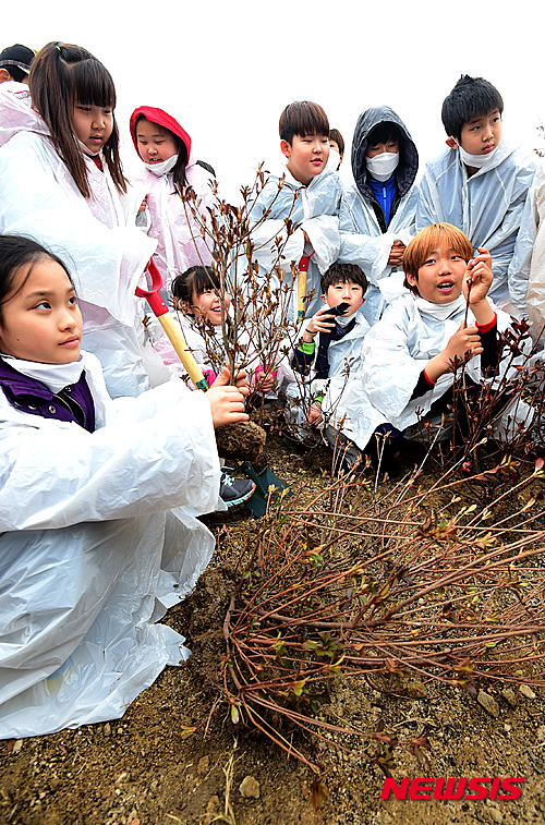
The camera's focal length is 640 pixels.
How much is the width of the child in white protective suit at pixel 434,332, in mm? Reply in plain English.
From the image, the width of the child in white protective suit at pixel 434,332 is estimated at 404 mm.
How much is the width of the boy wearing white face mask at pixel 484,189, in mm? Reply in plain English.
From the image, the width of the boy wearing white face mask at pixel 484,189 is estimated at 414 mm.
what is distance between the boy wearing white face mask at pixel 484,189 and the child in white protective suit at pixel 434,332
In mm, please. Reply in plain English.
Between the boy wearing white face mask at pixel 484,189 and the child in white protective suit at pixel 434,332, the distance is 751 mm.
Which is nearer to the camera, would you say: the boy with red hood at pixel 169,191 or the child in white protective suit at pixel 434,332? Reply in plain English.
Of the boy with red hood at pixel 169,191 and the child in white protective suit at pixel 434,332, nearest the camera position is the child in white protective suit.
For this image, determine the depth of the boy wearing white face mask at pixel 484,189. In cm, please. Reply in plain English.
The range from the camera to the boy wearing white face mask at pixel 484,189 is 228.9 cm.
